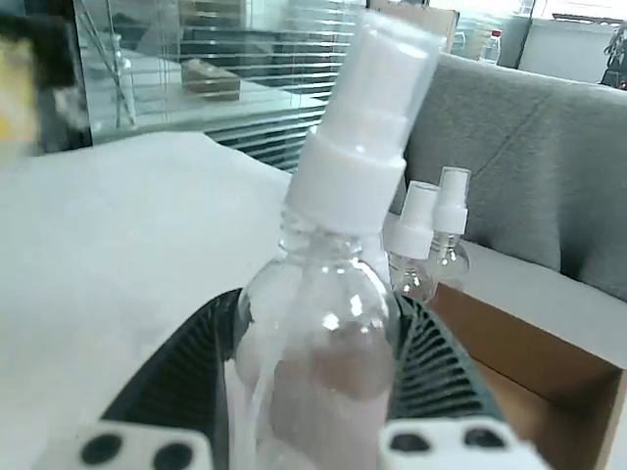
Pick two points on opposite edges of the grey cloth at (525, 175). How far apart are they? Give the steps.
Real size ≈ 19.8 cm
Edges: (510, 254), (545, 78)
Size in the image = √((545 - 510)² + (254 - 78)²) = 179 px
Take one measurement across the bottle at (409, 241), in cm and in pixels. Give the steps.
Real size ≈ 2.7 cm
Edges: (388, 241), (431, 242)
Size in the image = √((431 - 388)² + (242 - 241)²) = 43 px
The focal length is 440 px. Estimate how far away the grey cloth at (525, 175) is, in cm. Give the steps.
Distance = focal length × real size / size in the image = 440 × 19.8 / 179 = 48.7 cm
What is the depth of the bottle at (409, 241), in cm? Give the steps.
Distance = focal length × real size / size in the image = 440 × 2.7 / 43 = 27.6 cm
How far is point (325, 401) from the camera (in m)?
0.111
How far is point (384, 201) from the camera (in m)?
0.098
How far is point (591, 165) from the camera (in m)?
0.427
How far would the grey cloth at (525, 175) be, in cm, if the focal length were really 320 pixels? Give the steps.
Distance = focal length × real size / size in the image = 320 × 19.8 / 179 = 35.4 cm
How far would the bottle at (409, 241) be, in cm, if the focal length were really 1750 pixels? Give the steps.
Distance = focal length × real size / size in the image = 1750 × 2.7 / 43 = 109.9 cm
